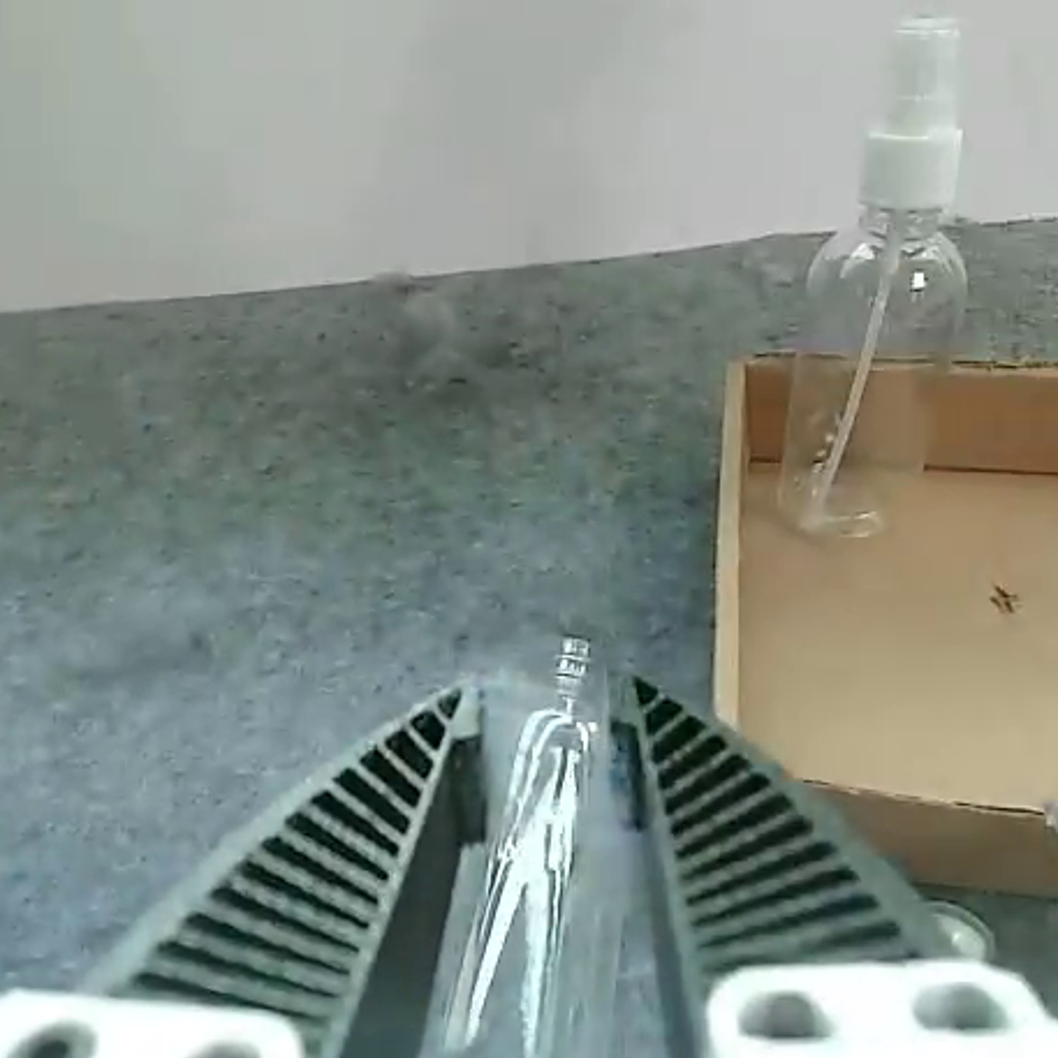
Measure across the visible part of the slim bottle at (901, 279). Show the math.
Actual span ≈ 4.0 cm
Opposite edges: (814, 266), (967, 289)
Span in the image = √((967 - 814)² + (289 - 266)²) = 155 px
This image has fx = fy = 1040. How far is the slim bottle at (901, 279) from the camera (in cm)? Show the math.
Distance = focal length × actual span / span in the image = 1040 × 4.0 / 155 = 26.8 cm
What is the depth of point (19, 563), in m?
0.340
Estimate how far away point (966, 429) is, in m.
0.331
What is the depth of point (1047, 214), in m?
0.448
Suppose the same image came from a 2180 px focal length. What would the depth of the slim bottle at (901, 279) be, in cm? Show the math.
Distance = focal length × actual span / span in the image = 2180 × 4.0 / 155 = 56.3 cm
